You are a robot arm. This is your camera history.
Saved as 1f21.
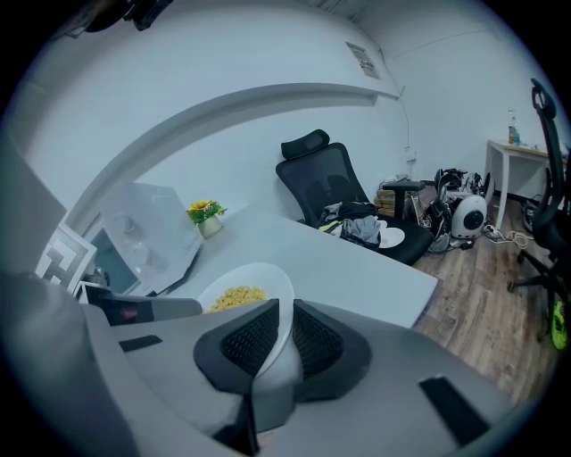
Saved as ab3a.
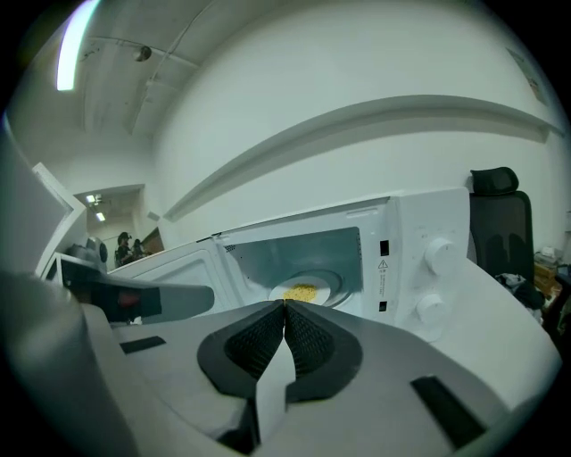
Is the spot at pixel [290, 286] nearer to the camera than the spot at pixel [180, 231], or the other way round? Comparing the spot at pixel [180, 231] and the spot at pixel [290, 286], the smaller distance from the camera belongs to the spot at pixel [290, 286].
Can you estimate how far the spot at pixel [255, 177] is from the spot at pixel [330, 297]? As the crow flies, the spot at pixel [330, 297] to the spot at pixel [255, 177] is 96.1 centimeters.
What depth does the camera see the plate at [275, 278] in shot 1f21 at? The distance between the lens and the plate at [275, 278] in shot 1f21 is 14.2 centimeters.
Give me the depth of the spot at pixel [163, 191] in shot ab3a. The spot at pixel [163, 191] in shot ab3a lies at roughly 149.6 centimeters from the camera.
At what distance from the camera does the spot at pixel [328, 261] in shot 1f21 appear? The image puts the spot at pixel [328, 261] in shot 1f21 at a depth of 15.8 centimeters.
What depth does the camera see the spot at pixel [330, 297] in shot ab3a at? The distance between the lens and the spot at pixel [330, 297] in shot ab3a is 29.0 centimeters.
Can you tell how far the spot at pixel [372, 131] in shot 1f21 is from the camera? The distance from the camera to the spot at pixel [372, 131] in shot 1f21 is 118.1 centimeters.
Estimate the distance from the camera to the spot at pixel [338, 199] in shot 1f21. From the look of it, the spot at pixel [338, 199] in shot 1f21 is 81.0 centimeters from the camera.
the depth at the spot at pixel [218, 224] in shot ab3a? In camera coordinates, the spot at pixel [218, 224] in shot ab3a has a depth of 132.7 centimeters.
